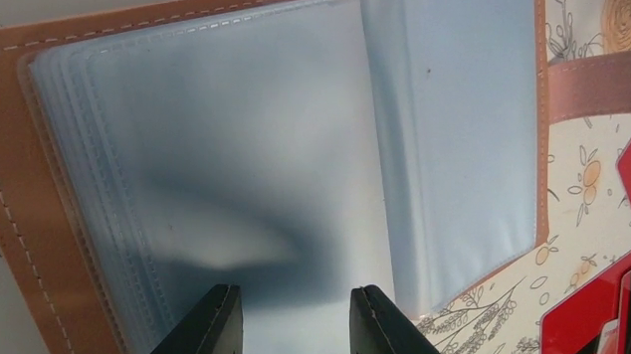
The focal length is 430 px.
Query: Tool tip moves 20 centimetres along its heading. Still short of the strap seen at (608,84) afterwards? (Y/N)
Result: N
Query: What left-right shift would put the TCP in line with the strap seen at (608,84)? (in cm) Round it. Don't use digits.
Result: ten centimetres to the right
